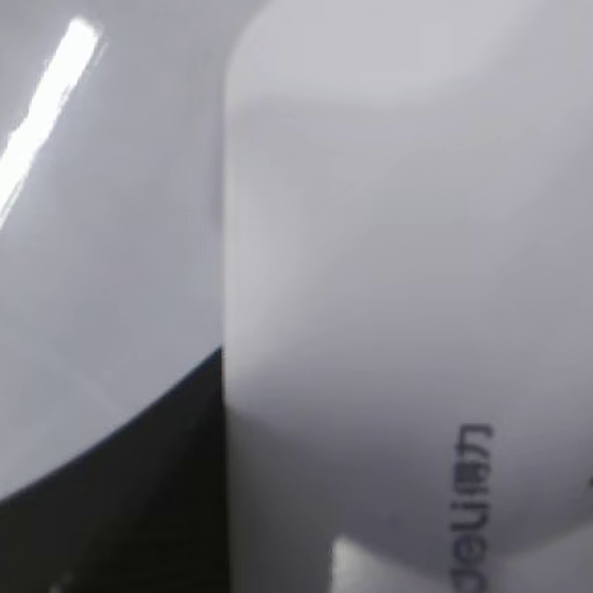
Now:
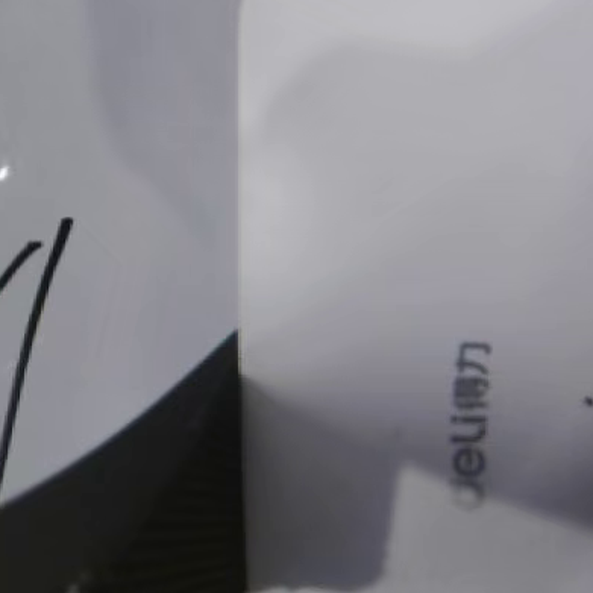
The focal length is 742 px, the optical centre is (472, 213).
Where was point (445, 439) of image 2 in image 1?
moved
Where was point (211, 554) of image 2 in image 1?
on the gripper
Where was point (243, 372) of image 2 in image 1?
on the gripper
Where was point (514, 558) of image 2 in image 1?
out of view
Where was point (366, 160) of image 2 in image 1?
out of view
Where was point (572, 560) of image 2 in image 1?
out of view
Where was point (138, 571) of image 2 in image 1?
on the gripper
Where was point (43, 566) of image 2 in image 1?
on the gripper
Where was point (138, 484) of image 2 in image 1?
on the gripper
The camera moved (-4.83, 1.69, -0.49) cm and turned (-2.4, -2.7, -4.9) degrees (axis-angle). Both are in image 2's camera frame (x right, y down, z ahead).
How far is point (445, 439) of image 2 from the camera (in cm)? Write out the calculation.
Same point in image 1: it moved, so can't triangulate
Depth by eye ≈ 9.7 cm
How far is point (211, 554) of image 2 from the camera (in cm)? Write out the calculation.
Same point in image 1: it moves with the camera, so can't triangulate
Depth by eye ≈ 8.6 cm
